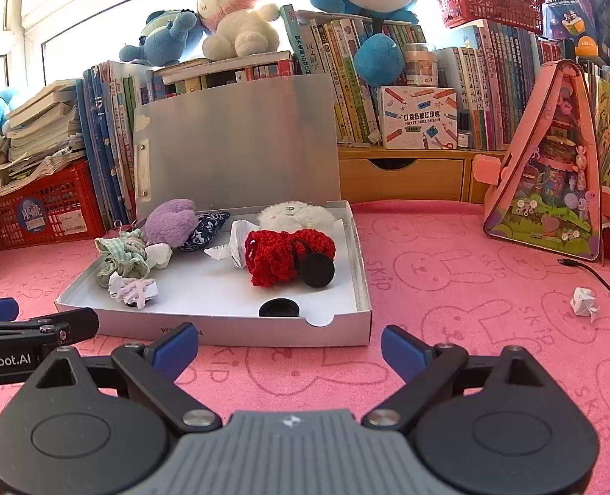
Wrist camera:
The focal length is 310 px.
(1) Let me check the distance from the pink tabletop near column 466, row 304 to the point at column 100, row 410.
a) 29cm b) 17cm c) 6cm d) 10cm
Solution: a
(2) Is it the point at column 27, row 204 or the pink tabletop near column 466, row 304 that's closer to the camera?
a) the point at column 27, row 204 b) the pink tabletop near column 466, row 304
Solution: b
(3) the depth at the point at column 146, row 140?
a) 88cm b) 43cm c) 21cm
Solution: b
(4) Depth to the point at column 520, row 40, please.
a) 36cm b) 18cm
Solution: a
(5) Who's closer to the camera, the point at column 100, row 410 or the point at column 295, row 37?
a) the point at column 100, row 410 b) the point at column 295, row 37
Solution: a
